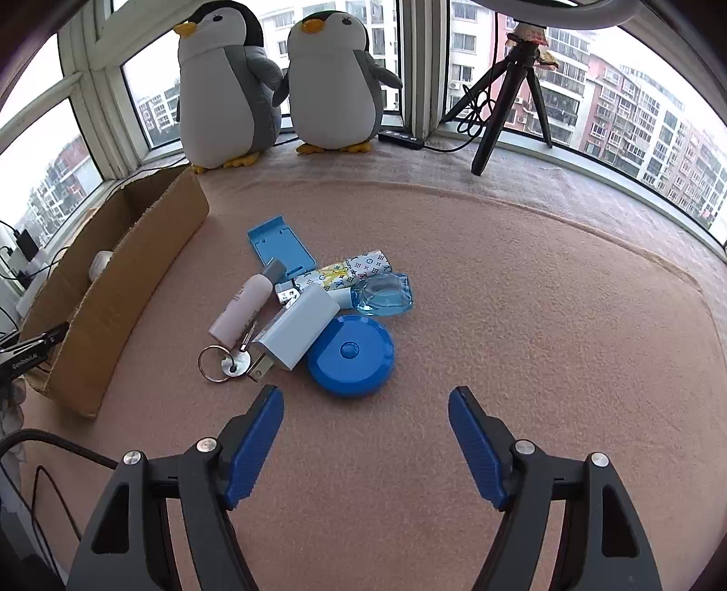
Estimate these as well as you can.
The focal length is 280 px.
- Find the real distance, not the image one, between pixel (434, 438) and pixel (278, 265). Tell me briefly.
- About 15.0 centimetres apart.
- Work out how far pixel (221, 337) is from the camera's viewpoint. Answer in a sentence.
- Its depth is about 16.0 centimetres.
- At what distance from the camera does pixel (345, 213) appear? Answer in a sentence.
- It's about 24.5 centimetres away.
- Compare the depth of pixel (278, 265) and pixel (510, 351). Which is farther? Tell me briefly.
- pixel (278, 265)
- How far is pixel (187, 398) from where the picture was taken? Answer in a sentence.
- Pixel (187, 398) sits about 15.3 centimetres away.
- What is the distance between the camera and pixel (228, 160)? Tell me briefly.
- Around 33.7 centimetres.
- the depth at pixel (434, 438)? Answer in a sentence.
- Pixel (434, 438) sits about 13.7 centimetres away.
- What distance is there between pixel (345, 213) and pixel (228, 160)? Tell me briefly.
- 25.0 centimetres
